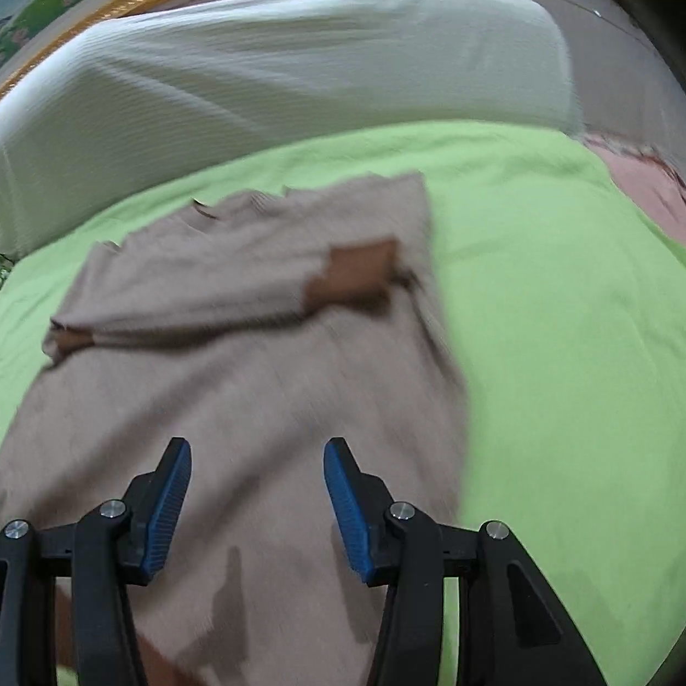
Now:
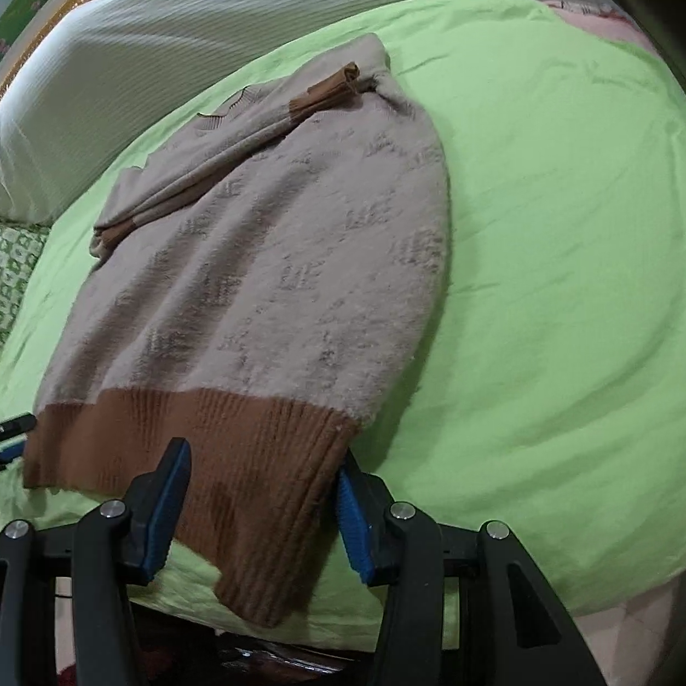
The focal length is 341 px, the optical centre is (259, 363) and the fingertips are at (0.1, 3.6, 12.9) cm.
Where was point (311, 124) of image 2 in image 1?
[325, 332]
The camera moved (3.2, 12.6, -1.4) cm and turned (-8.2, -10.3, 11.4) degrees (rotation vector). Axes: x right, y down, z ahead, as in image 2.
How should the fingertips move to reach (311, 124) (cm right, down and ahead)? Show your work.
Same point in image 1: (325, 332)
Lens distortion: too large to triangulate
Depth by eye ≈ 21.9 cm
Right of the camera ≈ 4.1 cm
Down from the camera ≈ -18.9 cm
From the fingertips = (right, down, depth) − fingertips = (4.1, -18.9, 21.9) − (0.1, 3.6, 12.9) = (4.0, -22.5, 9.0) cm
Is that point where the fingertips would close? no
